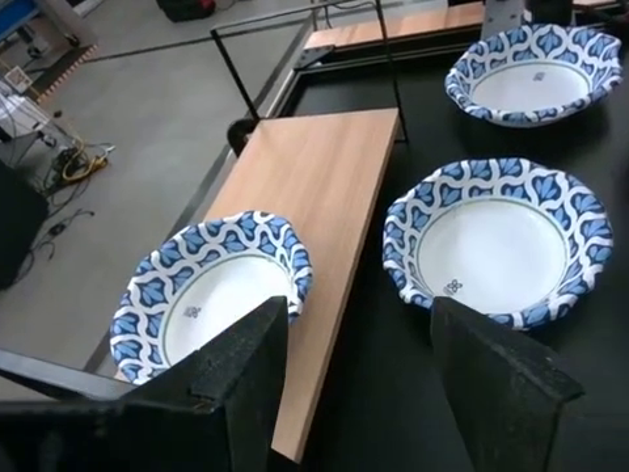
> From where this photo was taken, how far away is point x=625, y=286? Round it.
0.33 metres
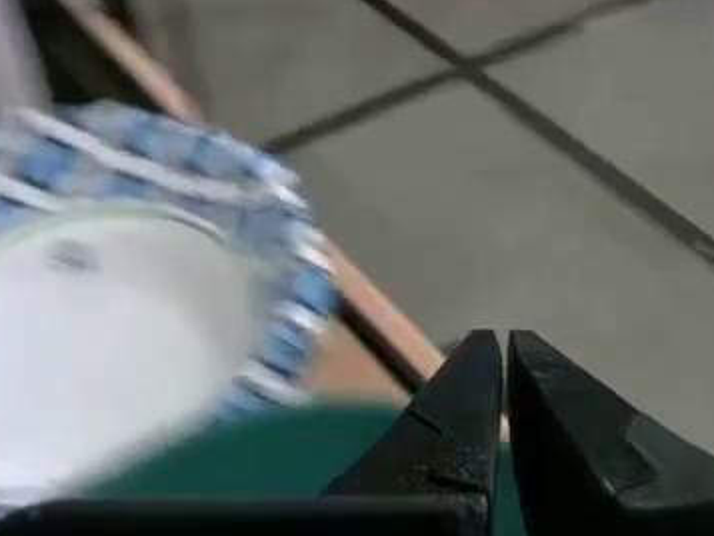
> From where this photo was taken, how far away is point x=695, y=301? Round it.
1.35 metres
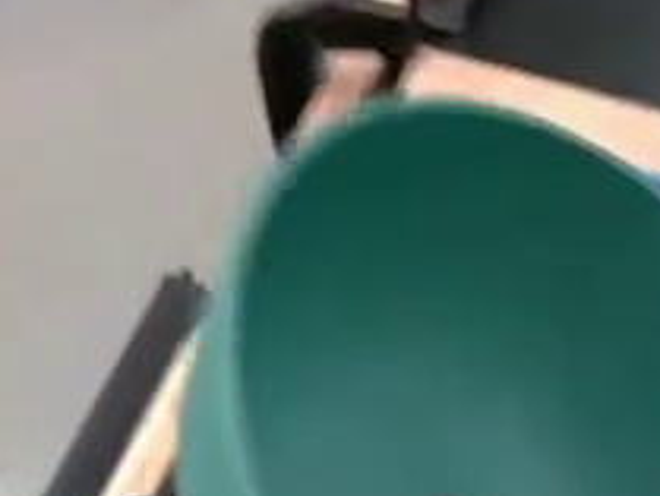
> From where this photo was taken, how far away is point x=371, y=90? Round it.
0.41 metres
